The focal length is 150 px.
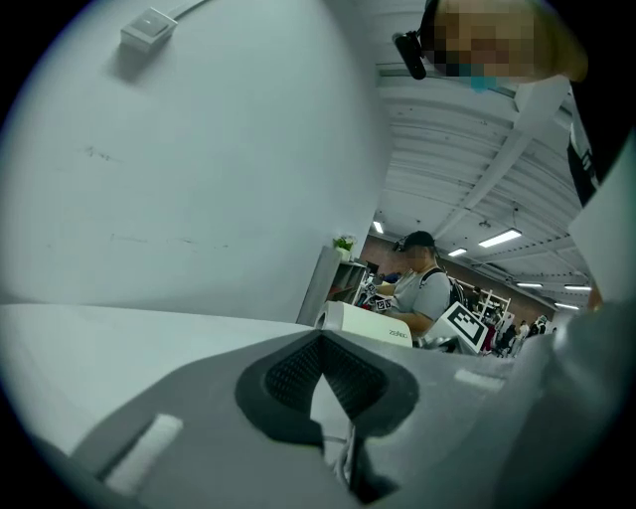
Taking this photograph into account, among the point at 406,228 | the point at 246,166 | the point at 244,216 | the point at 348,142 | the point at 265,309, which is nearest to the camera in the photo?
the point at 246,166

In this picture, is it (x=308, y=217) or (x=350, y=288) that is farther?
(x=350, y=288)

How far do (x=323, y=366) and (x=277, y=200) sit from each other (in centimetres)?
51.7

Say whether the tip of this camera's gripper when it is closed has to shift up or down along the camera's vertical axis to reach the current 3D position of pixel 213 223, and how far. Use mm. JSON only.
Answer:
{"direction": "up", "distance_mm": 138}

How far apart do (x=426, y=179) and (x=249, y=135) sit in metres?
2.45

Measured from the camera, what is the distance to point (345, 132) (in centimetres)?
67.5

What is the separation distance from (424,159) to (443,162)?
24.0 centimetres

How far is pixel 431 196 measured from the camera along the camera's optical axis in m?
2.13

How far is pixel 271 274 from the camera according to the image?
0.60 metres

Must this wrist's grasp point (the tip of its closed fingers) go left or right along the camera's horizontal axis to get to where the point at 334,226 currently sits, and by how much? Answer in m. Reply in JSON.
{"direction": "right", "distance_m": 0.085}

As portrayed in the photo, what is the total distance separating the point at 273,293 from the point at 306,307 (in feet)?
0.99

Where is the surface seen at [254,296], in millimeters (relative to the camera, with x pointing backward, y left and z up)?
(-557, 255, -166)

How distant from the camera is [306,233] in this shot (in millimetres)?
709

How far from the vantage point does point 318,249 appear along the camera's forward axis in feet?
2.78

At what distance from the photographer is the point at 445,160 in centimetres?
130.8

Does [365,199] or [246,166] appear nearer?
[246,166]

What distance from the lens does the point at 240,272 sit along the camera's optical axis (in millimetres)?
474

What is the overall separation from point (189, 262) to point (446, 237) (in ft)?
16.05

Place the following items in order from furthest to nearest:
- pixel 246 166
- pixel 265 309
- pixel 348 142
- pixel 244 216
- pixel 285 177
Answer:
pixel 348 142, pixel 265 309, pixel 285 177, pixel 244 216, pixel 246 166

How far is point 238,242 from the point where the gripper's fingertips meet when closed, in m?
0.42

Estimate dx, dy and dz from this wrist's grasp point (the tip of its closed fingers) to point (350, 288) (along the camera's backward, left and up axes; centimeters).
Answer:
(-128.1, -28.6, -26.8)

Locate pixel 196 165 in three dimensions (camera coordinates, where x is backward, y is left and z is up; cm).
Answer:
(-26.0, 28.5, 20.8)

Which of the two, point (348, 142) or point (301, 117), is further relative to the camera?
point (348, 142)

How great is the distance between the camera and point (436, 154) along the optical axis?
1.30 m

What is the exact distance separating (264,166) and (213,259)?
322mm

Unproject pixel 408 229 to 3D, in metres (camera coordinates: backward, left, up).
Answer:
(-3.864, -2.540, 0.736)

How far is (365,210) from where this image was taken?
4.333 ft
